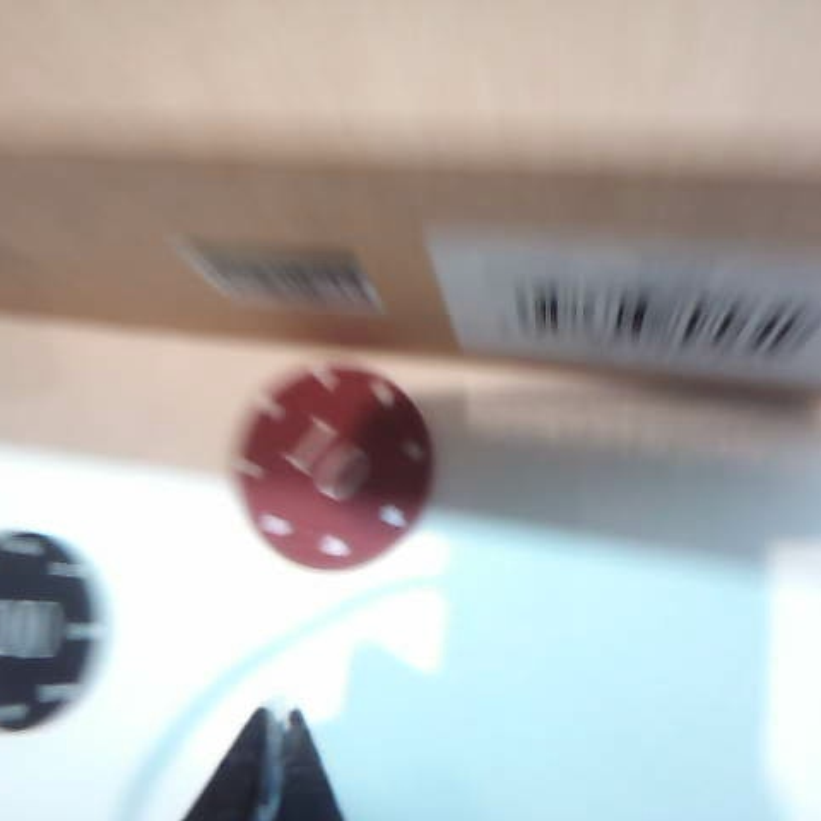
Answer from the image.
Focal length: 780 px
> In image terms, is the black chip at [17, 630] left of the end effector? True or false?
true
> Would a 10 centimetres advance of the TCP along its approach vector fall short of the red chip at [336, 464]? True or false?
false
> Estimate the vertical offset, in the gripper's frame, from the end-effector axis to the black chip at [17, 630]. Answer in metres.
Move 0.036 metres down.
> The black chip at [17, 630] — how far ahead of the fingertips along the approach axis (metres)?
Estimated 0.045 metres.
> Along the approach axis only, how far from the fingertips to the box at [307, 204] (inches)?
1.1 inches along the approach axis.
